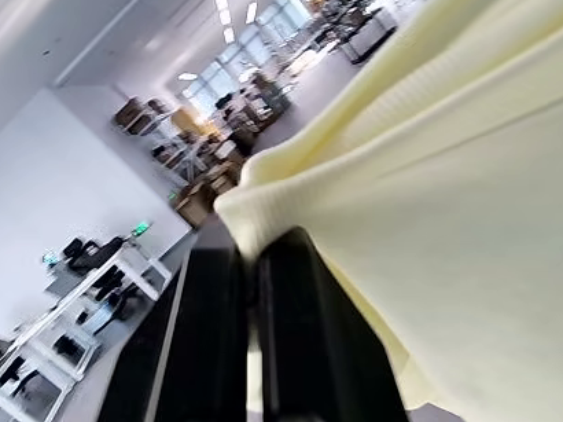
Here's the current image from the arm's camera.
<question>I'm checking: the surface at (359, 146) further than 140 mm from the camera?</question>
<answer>no</answer>
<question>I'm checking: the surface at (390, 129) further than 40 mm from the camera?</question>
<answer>yes</answer>
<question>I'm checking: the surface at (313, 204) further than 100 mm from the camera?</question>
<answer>no</answer>
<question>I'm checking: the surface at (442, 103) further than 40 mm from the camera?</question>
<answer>yes</answer>
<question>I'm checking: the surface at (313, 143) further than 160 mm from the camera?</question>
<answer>no</answer>
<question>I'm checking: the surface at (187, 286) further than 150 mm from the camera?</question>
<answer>no</answer>
